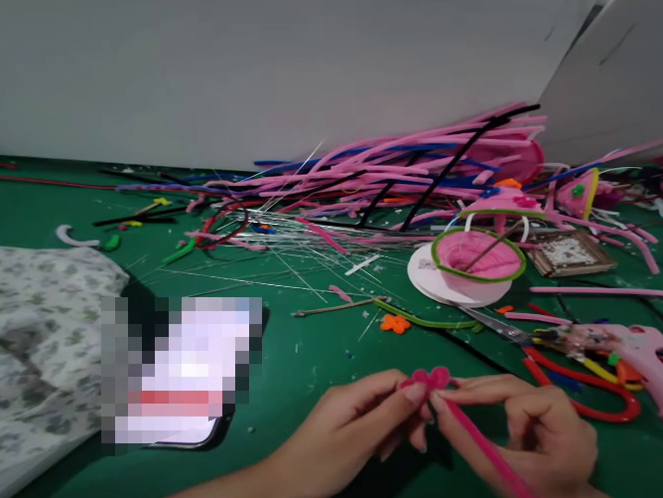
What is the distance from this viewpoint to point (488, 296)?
0.312m

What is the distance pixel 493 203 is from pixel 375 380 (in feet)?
0.991

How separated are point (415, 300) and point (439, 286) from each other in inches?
1.35

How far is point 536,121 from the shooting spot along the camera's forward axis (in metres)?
0.400

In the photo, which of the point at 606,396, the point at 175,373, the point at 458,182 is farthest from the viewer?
the point at 458,182

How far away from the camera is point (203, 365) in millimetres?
339

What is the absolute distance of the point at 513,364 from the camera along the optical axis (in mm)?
254

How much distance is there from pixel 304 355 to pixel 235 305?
0.143 m

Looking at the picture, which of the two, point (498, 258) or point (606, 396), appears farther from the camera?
point (498, 258)

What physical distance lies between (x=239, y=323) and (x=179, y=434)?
0.163 m

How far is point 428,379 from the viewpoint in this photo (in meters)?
0.187

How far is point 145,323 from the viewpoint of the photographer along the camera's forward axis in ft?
1.008

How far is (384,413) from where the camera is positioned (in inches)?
6.55

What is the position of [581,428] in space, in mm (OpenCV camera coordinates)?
(126, 120, 127)

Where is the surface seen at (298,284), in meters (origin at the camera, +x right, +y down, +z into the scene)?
(-0.035, 0.053, 0.347)

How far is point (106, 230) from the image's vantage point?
0.425 meters

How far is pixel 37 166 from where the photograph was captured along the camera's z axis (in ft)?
1.836

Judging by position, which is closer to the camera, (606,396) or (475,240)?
(606,396)

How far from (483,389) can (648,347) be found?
200 mm

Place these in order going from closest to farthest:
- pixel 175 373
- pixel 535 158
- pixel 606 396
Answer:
pixel 606 396
pixel 175 373
pixel 535 158

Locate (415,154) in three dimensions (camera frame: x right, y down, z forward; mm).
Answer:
(121, -174, 452)

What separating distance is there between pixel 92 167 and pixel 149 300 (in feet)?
1.250

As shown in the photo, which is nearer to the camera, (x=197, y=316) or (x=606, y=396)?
(x=606, y=396)
